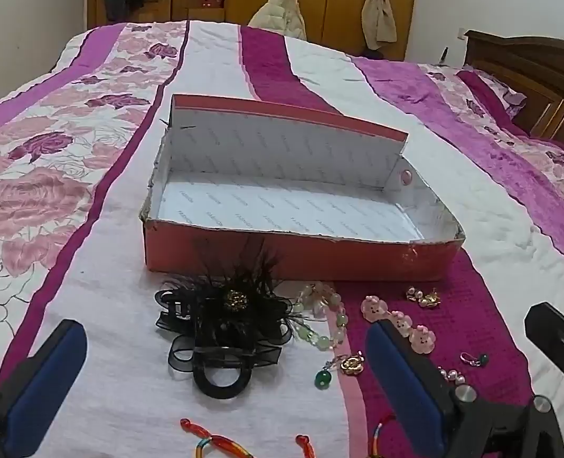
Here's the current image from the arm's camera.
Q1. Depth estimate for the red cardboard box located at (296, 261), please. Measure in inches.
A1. 9.2

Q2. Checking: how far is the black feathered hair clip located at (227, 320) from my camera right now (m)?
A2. 0.171

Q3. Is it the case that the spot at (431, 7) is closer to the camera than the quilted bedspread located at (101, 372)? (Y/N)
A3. N.

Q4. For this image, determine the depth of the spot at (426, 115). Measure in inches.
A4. 36.9

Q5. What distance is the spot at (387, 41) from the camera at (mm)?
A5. 2341

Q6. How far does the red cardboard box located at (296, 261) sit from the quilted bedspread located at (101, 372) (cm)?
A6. 15.0

